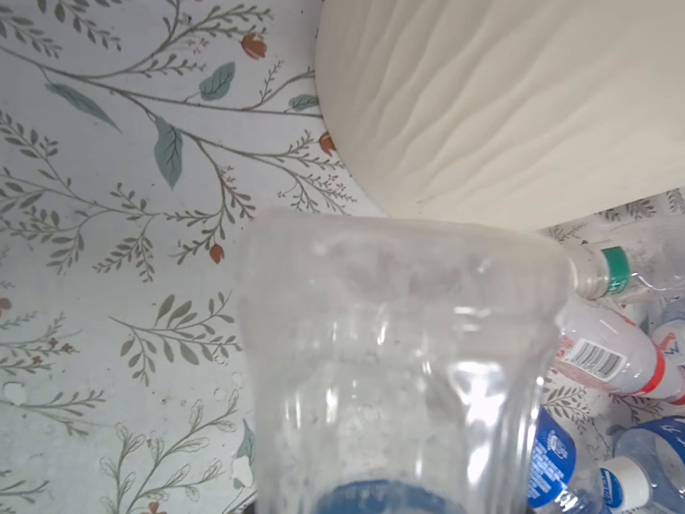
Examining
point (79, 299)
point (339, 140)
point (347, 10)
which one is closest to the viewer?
point (347, 10)

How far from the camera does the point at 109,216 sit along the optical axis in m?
0.253

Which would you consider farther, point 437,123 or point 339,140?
point 339,140

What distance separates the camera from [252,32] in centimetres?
29.8

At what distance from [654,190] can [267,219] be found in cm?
20.6

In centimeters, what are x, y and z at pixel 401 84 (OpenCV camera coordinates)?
(2.7, -7.2, 19.4)

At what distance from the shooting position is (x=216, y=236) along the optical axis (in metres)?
0.265

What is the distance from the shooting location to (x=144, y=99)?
271 mm

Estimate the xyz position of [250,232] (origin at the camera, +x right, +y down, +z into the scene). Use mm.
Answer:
(-54, -13, 267)

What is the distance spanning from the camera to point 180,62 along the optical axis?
0.281m

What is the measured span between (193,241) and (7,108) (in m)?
0.111

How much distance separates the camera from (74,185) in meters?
0.252

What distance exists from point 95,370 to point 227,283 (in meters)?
0.078

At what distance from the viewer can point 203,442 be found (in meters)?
0.240

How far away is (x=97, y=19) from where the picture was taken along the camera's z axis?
274 millimetres

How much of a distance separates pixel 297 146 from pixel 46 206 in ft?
0.459

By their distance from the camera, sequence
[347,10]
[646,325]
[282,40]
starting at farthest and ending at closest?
[646,325]
[282,40]
[347,10]

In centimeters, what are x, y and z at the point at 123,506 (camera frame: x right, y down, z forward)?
(-11.2, 12.2, 22.5)

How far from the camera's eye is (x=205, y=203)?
267mm

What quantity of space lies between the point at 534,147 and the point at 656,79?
2.00 inches

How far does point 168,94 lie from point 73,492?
211 millimetres

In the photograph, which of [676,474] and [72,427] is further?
[676,474]

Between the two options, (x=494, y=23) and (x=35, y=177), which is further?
(x=35, y=177)
